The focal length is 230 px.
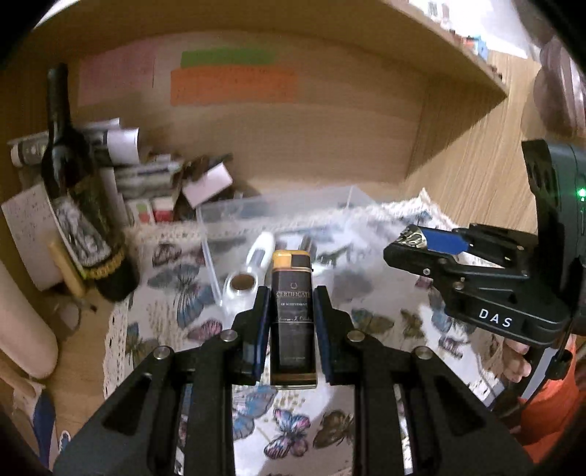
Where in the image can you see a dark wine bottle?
[81,212]

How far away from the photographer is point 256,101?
1.041 ft

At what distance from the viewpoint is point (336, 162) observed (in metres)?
0.437

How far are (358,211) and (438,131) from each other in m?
0.283

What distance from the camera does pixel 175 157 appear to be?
30.5cm

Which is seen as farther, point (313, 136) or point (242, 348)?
point (313, 136)

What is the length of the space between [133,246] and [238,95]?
0.279 metres

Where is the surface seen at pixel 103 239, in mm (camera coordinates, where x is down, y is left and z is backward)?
(3, 206, -180)

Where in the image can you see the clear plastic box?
(278, 209)

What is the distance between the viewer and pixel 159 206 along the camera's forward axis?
10.19 inches

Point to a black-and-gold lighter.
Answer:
(292, 315)

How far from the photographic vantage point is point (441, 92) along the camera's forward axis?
13.18 inches

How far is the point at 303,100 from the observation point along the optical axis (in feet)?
1.111

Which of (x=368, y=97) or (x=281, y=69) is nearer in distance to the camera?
(x=281, y=69)

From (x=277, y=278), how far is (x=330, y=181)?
376mm

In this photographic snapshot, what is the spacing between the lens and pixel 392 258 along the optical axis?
0.153 m

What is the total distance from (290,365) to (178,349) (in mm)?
157

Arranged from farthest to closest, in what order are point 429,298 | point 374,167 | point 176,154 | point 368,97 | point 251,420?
point 374,167 → point 368,97 → point 176,154 → point 429,298 → point 251,420

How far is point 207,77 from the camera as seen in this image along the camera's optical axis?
0.868ft

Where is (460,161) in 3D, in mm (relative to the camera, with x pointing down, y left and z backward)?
(-154, -342, -348)
